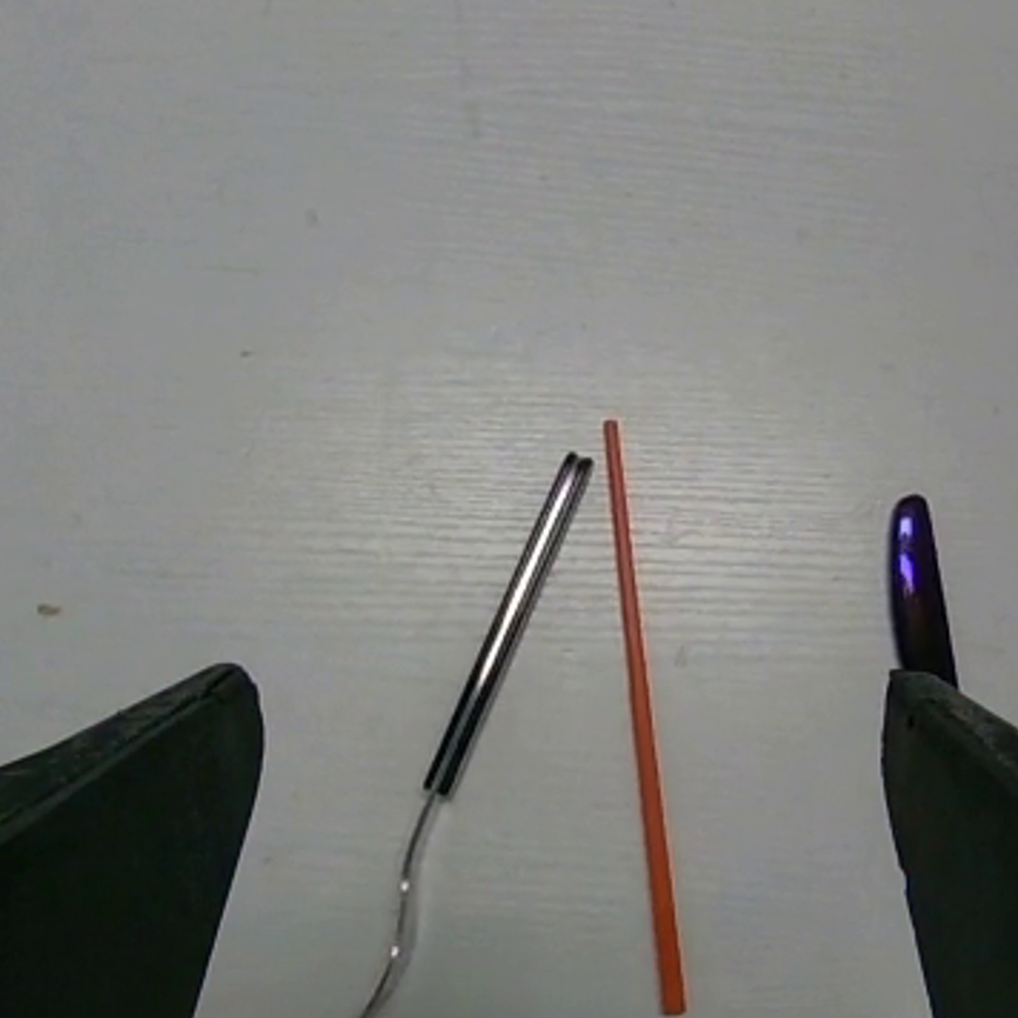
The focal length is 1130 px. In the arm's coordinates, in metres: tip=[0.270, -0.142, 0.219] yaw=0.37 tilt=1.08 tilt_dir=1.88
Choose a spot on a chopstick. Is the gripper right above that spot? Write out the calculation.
Chopstick: at (670, 967)
Where the gripper would land: (511, 744)
Error right in the picture ≈ 0.051 m
Error up in the picture ≈ -0.068 m
Picture right, in the arm's axes = (cos(yaw), sin(yaw)) = (cos(0.37), sin(0.37)) = (0.932, 0.362)
Picture up, in the arm's axes = (-sin(yaw), cos(yaw)) = (-0.362, 0.932)
Move = error right × picture right + error up × picture up = 0.051 × (0.932, 0.362) + (-0.068) × (-0.362, 0.932) = (0.072, -0.045) m
Goal = tip + move = (0.270, -0.142) + (0.072, -0.045) = (0.342, -0.187) m
Distance to move = √(0.072² + (-0.045)²) = 0.085 m
Lined up (within 0.02 m)? 0.085 ≥ 0.02, so no
